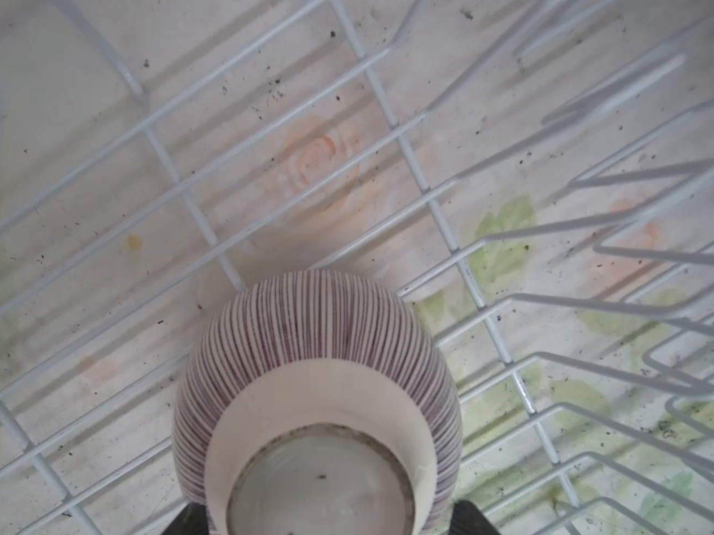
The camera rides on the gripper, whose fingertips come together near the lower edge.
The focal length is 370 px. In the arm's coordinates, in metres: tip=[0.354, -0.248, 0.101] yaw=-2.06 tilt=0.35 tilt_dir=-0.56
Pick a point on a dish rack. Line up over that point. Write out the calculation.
Dish rack: pixel (645, 313)
Spot straight below the gripper: (327, 526)
Error right in the image ≈ 0.160 m
Error up in the image ≈ 0.041 m
Image right, in the arm's axes = (cos(yaw), sin(yaw)) = (cos(-2.06), sin(-2.06)) = (-0.470, -0.883)
Image up, in the arm's axes = (-sin(yaw), cos(yaw)) = (0.883, -0.470)
Move = error right × image right + error up × image up = 0.160 × (-0.470, -0.883) + 0.041 × (0.883, -0.470) = (-0.039, -0.161) m
Target = tip + move = (0.354, -0.248) + (-0.039, -0.161) = (0.315, -0.409) m
Length of the move = √((-0.039)² + (-0.161)²) = 0.166 m
Lined up before moving (within 0.02 m)? 0.166 ≥ 0.02, so no
